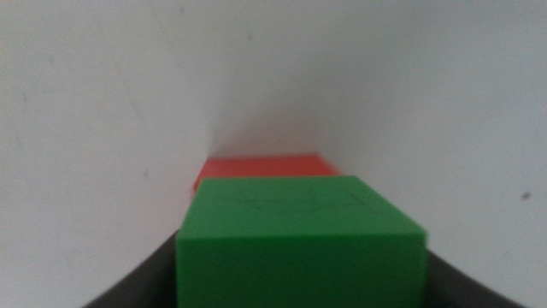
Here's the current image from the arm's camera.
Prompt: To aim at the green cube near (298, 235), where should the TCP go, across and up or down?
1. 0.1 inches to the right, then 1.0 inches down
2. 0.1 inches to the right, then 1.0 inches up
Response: 2

